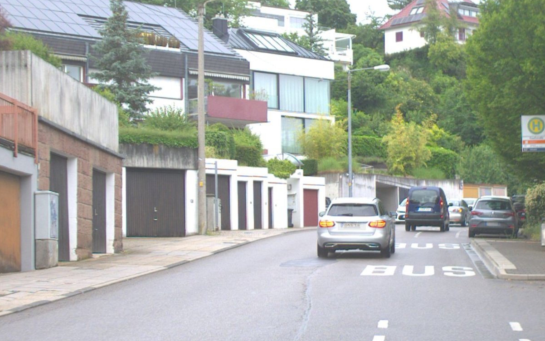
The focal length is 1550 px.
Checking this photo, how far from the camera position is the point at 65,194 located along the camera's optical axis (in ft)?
105

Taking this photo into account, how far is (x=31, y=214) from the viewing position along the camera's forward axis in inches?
1227

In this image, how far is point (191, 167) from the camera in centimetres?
5374

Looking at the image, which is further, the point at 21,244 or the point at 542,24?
the point at 542,24

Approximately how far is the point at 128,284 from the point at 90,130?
9379 mm

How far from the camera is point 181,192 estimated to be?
2114 inches

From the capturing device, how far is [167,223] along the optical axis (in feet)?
175

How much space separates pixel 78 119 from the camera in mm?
34749

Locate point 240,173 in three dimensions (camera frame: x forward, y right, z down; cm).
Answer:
(6378, -132, 11)

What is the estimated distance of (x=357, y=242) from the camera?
1437 inches

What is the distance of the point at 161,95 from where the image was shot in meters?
77.4

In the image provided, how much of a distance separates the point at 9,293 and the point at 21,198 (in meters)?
7.28

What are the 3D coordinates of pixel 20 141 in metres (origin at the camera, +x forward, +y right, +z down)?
(29.42, -4.75, -0.54)

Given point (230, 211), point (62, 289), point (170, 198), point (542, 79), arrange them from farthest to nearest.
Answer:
1. point (230, 211)
2. point (170, 198)
3. point (542, 79)
4. point (62, 289)

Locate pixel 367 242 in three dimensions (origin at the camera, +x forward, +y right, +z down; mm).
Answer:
(36503, 2238, 1690)

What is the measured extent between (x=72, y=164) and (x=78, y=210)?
1.22m

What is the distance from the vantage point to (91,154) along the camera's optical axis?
1399 inches

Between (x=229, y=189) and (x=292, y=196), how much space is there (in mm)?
16004

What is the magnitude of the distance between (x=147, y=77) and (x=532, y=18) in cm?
4167

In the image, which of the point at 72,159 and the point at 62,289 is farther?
the point at 72,159

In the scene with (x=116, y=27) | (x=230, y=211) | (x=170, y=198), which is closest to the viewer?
(x=170, y=198)

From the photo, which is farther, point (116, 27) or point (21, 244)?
point (116, 27)

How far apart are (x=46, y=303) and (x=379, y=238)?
1555 centimetres
